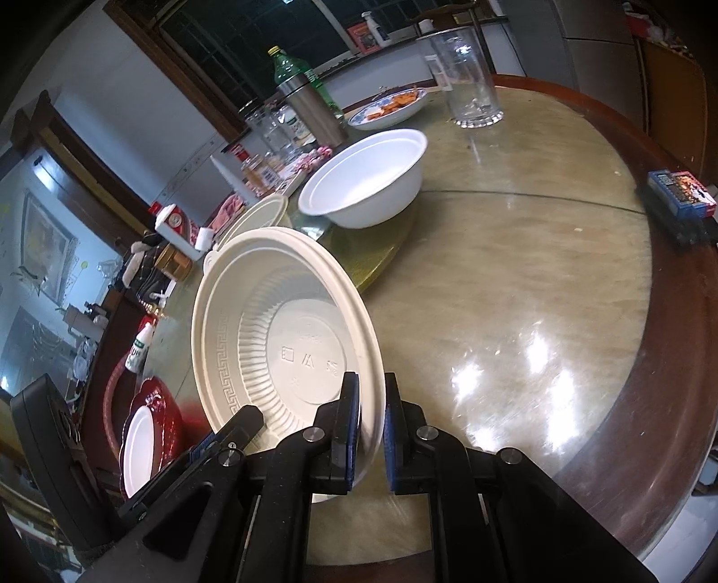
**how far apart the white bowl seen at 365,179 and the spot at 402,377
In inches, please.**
9.6

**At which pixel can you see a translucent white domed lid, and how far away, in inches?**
No translucent white domed lid in view

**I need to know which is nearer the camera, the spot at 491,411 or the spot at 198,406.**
spot at 491,411

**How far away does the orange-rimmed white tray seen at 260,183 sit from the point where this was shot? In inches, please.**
Orange-rimmed white tray not visible

